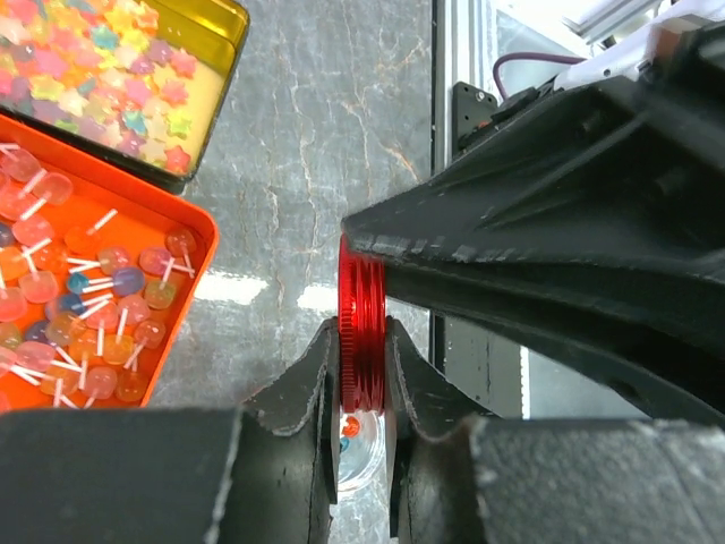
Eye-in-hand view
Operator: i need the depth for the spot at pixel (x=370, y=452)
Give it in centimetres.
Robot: 41.9 centimetres
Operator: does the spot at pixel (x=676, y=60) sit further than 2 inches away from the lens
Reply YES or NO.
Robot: YES
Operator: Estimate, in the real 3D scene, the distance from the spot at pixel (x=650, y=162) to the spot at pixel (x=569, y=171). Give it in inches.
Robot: 0.7 inches
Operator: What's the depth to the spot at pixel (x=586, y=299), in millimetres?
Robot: 99 millimetres
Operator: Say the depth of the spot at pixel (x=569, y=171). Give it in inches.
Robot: 4.2 inches
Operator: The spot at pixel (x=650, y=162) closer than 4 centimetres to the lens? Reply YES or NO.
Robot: NO
